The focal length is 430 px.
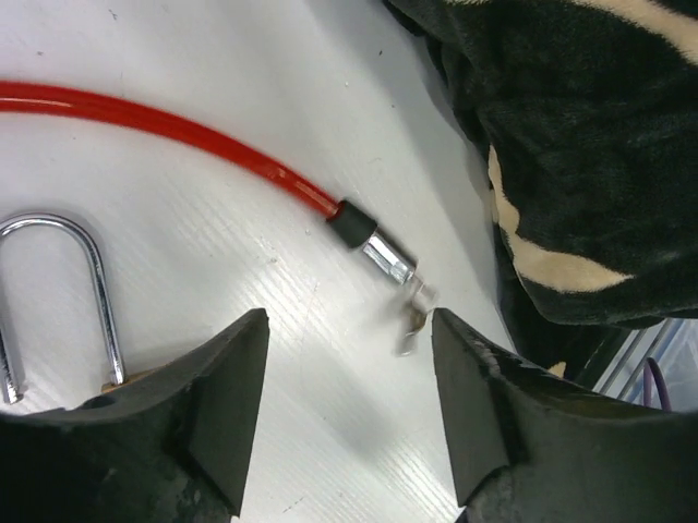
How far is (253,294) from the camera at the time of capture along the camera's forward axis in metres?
0.23

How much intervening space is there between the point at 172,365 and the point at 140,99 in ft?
0.51

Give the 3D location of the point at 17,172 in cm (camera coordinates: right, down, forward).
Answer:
(-14.3, -3.7, 17.8)

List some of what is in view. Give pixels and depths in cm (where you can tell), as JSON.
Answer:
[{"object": "shackle", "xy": [93, 272], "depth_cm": 19.2}, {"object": "cable", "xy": [164, 125]}]

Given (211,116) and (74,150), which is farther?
(211,116)

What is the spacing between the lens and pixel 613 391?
1.365ft

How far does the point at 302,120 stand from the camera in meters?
0.24

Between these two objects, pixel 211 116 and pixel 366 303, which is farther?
pixel 366 303

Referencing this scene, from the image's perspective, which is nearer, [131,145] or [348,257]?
[131,145]

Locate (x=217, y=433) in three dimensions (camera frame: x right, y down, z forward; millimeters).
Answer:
(-31, 38, 93)

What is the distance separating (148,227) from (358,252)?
118 mm

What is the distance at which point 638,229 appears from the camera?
21.1 centimetres

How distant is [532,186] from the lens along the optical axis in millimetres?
246

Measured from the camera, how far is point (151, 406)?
69 millimetres

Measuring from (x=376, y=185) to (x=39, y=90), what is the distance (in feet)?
0.57

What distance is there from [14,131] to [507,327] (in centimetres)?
32.7

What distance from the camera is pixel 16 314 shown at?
0.596 feet

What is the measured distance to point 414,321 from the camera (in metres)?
0.29
